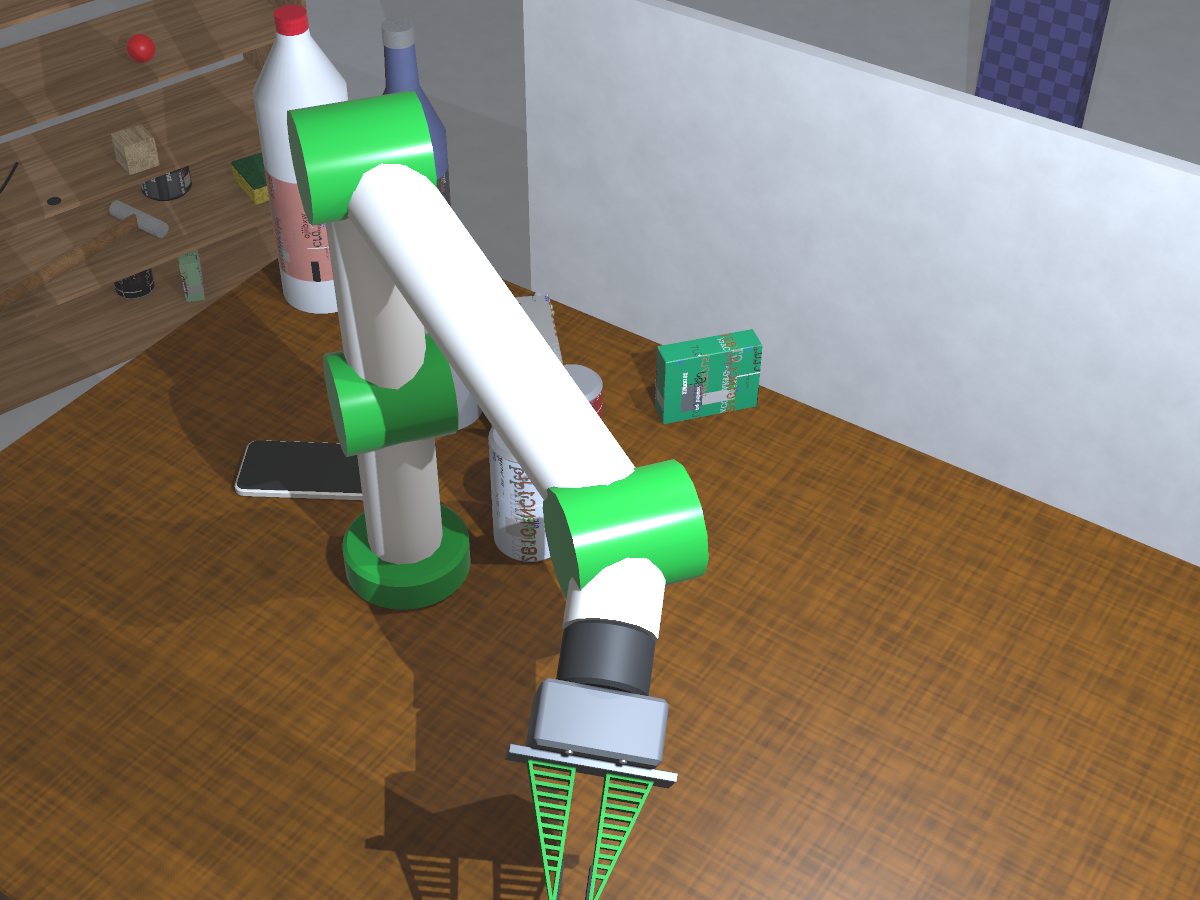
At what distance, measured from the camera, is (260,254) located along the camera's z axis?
9.537 ft

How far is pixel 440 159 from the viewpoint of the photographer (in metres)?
1.584

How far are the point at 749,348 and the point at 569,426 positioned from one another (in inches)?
18.75

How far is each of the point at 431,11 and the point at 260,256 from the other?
972 mm

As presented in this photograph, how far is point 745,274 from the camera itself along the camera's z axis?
6.632 ft

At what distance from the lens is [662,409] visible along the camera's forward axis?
1545 millimetres

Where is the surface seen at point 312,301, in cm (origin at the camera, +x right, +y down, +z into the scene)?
(-29.2, -15.1, 167.1)

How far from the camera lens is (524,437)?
1.084m

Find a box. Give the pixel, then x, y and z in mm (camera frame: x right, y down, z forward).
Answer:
[707, 376], at (100, -68, 1529)

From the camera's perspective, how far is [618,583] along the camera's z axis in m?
1.045

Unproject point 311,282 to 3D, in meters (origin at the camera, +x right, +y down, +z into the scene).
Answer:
(-0.290, -0.169, 1.655)

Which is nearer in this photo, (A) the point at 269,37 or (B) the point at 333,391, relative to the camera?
(B) the point at 333,391

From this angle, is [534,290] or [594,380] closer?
[594,380]

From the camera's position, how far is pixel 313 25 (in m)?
3.563

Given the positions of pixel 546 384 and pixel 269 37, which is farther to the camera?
pixel 269 37

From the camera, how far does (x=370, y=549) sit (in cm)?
137.8

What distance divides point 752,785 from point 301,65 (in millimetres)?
773

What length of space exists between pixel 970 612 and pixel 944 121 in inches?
23.88
